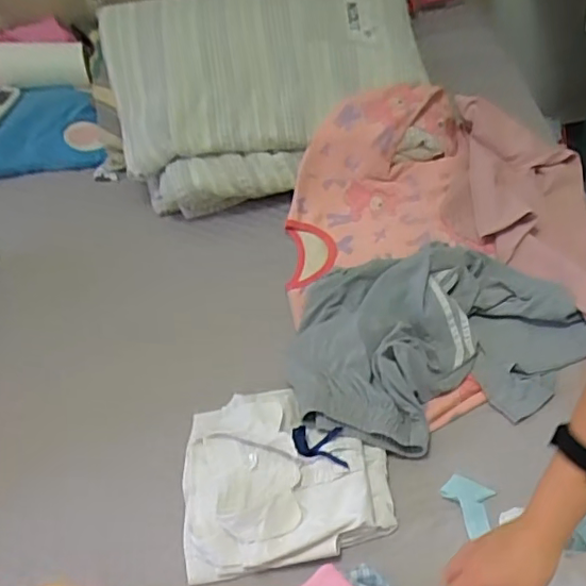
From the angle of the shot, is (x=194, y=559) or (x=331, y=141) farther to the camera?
(x=331, y=141)

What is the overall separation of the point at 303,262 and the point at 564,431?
689 mm

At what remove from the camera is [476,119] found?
111.2cm

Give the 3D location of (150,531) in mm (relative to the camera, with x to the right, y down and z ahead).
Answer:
(-270, 469, 1190)

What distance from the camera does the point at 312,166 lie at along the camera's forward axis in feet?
3.70

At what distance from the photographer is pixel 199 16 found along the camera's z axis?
116.7cm

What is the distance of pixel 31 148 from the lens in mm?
1346

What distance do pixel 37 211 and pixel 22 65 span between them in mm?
352

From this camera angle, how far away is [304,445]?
760mm

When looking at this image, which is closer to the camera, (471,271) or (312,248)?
(471,271)

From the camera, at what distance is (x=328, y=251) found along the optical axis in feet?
3.47

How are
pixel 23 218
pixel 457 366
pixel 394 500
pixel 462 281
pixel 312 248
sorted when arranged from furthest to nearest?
pixel 23 218
pixel 312 248
pixel 462 281
pixel 457 366
pixel 394 500

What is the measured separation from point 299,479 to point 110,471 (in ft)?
1.84

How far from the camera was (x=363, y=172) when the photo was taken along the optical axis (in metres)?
1.13

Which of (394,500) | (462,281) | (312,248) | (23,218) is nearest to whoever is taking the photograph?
(394,500)

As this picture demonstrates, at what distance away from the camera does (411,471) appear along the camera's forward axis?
747 millimetres

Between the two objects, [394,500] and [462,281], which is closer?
[394,500]

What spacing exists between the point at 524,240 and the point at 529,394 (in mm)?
290

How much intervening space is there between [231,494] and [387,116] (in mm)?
731

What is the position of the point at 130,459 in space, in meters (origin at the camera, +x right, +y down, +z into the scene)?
(-0.297, 0.325, 1.193)

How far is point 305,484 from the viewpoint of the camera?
739 mm

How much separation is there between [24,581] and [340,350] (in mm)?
503

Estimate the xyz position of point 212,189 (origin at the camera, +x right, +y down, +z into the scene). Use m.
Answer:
(-0.121, -0.164, 1.126)
